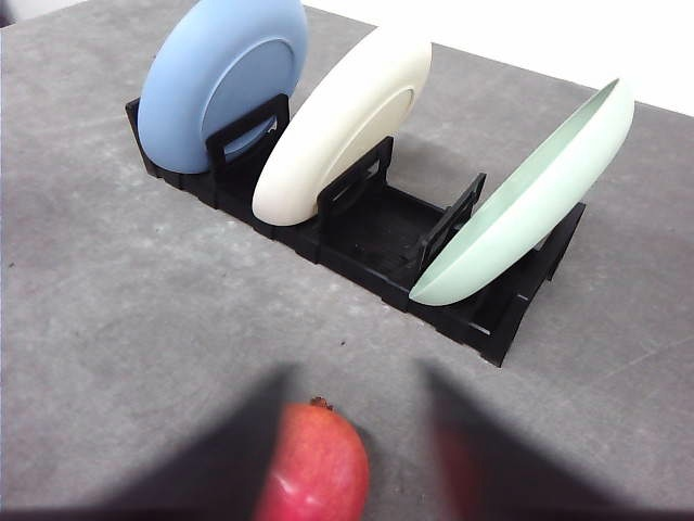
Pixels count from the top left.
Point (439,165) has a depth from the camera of 54 centimetres.
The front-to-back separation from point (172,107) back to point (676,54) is 21 centimetres.
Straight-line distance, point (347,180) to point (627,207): 29 centimetres.
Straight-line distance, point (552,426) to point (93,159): 51 centimetres.
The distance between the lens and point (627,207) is 49 centimetres.
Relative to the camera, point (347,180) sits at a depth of 40 centimetres.
